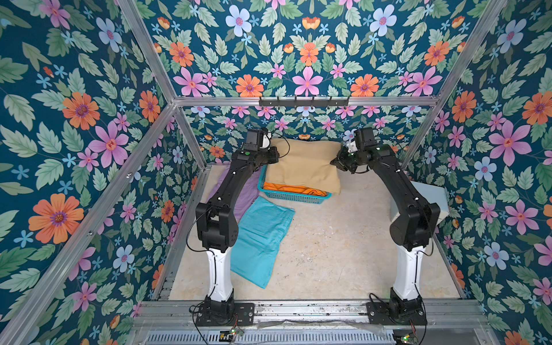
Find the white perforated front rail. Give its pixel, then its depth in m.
(281, 337), 0.713 m
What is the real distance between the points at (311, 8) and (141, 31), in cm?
59.6
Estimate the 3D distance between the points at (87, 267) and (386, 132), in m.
1.288
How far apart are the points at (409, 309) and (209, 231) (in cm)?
64.7
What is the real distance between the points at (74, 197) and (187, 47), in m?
0.628
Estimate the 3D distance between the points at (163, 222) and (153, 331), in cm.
39.9
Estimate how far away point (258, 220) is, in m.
0.982
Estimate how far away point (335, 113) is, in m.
1.026
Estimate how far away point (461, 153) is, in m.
0.853
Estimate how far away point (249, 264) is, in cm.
83.7
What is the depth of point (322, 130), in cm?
109.9
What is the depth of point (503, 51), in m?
0.682
